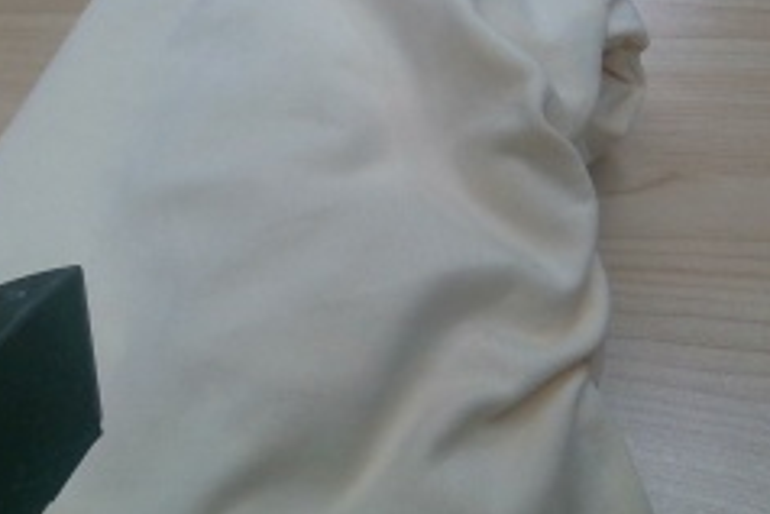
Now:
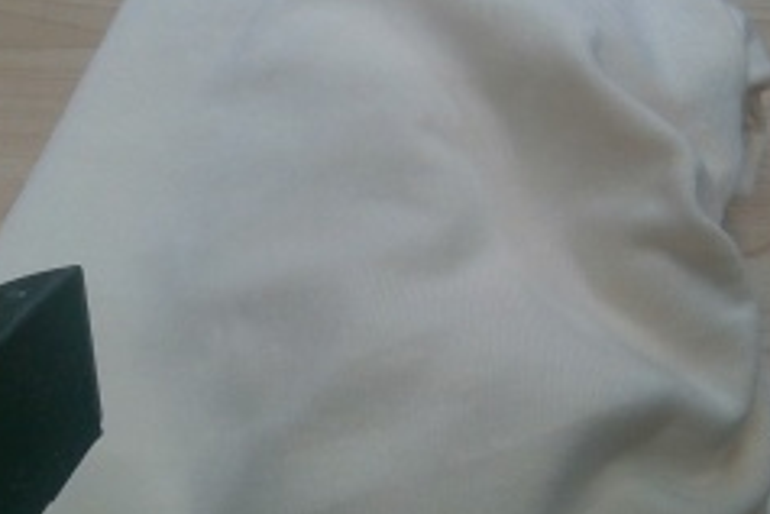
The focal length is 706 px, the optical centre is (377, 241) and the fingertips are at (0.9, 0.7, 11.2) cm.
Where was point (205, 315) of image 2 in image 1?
[151, 210]
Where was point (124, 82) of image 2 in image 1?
[103, 35]
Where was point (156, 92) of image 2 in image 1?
[129, 43]
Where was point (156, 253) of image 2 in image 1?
[118, 167]
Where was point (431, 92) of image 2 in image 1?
[349, 36]
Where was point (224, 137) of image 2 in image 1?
[181, 75]
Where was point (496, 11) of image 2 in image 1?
out of view
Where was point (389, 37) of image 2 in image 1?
out of view
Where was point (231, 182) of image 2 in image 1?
[182, 109]
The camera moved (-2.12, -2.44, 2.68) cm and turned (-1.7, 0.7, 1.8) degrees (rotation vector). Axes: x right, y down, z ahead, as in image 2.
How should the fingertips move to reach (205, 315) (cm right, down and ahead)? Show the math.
In image 1: (151, 210)
Lens distortion: small
Corrected for the turn = (151, 210) rotated by (1.7, -0.7, -1.8) degrees = (140, 196)
Disparity in y = 196 - 315 = -119 px
Pixels from centre = 196 - 241 = -45 px
Depth = (focal length × move down - pixels from centre × move ahead) / disparity = (706 × (-2.44) - (-45) × 2.68) / (-119) = (-1722.64 - (-120.6)) / (-119) = -1602.04 / (-119) = 13.5 cm
Right of the camera = (x - centre x) × depth / focal length = (205 - 377) × 13.5 / 706 = -3.3 cm
Down from the camera = (y - centre y) × depth / focal length = (315 - 241) × 13.5 / 706 = 1.4 cm
From the fingertips = (right, down, depth) - fingertips = (-3.3, 1.4, 13.5) - (0.9, 0.7, 11.2) = (-4.2, 0.7, 2.3) cm
If I closed now, would that point be between the fingertips? no
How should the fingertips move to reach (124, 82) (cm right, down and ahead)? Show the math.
In image 1: (103, 35)
Lens distortion: small
Corrected for the turn = (103, 35) rotated by (1.7, -0.7, -1.8) degrees = (84, 20)
Disparity in y = 20 - 82 = -62 px
Pixels from centre = 20 - 241 = -221 px
Depth = (focal length × move down - pixels from centre × move ahead) / disparity = (706 × (-2.44) - (-221) × 2.68) / (-62) = (-1722.64 - (-592.28)) / (-62) = -1130.36 / (-62) = 18.2 cm
Right of the camera = (x - centre x) × depth / focal length = (124 - 377) × 18.2 / 706 = -6.5 cm
Down from the camera = (y - centre y) × depth / focal length = (82 - 241) × 18.2 / 706 = -4.1 cm
From the fingertips = (right, down, depth) - fingertips = (-6.5, -4.1, 18.2) - (0.9, 0.7, 11.2) = (-7.4, -4.8, 7.0) cm
If I closed now, would that point be between the fingertips? no
